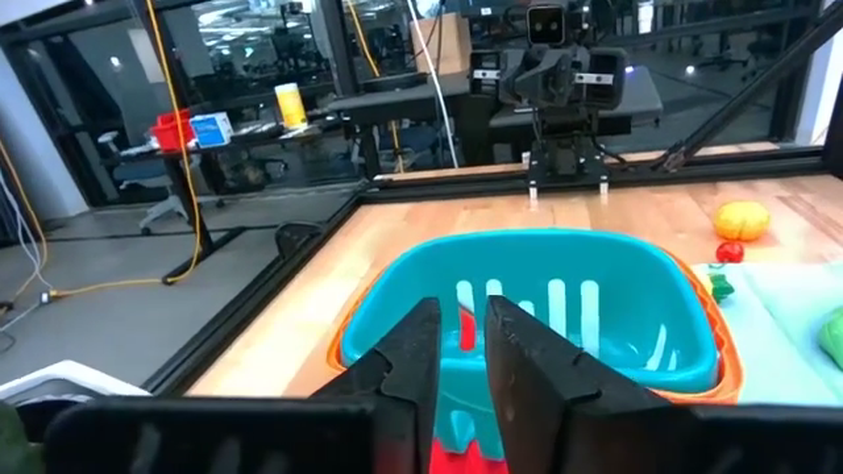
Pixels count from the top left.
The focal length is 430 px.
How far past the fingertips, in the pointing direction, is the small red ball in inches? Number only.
12.1
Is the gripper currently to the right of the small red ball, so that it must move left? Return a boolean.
False
